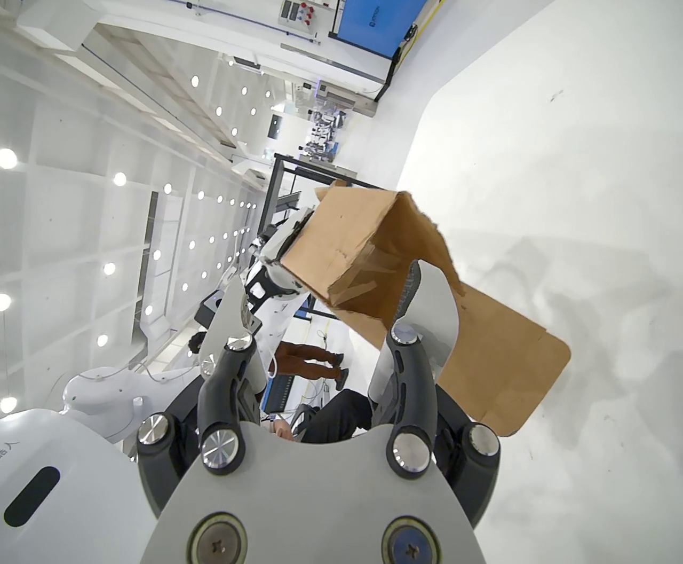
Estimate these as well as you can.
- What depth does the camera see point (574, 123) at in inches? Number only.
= 7.4
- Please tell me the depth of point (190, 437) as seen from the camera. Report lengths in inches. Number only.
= 2.8
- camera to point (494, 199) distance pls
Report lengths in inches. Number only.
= 10.9
